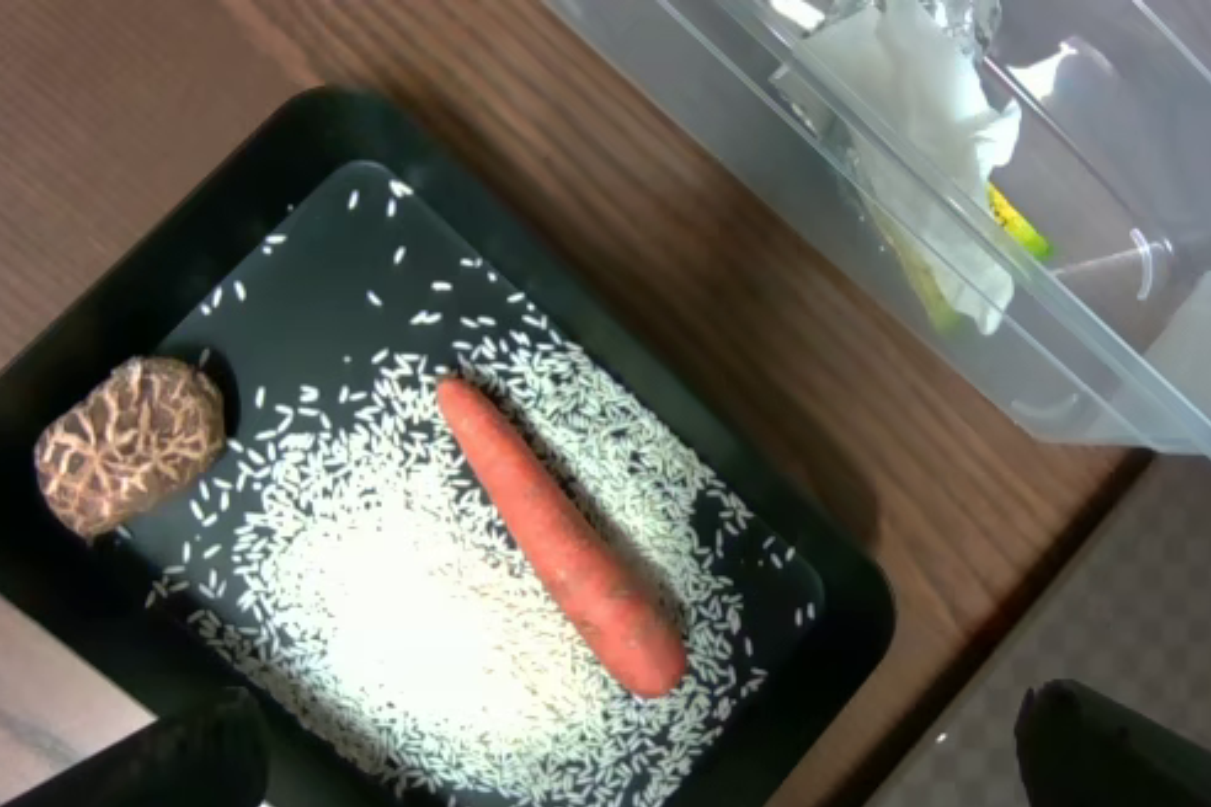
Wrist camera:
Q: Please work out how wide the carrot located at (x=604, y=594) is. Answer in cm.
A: 2.4
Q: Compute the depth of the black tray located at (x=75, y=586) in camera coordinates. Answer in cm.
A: 26.4
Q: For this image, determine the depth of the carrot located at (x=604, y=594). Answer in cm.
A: 27.6
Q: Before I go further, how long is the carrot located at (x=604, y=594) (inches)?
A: 5.3
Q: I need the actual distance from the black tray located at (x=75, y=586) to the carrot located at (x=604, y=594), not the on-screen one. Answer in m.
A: 0.177
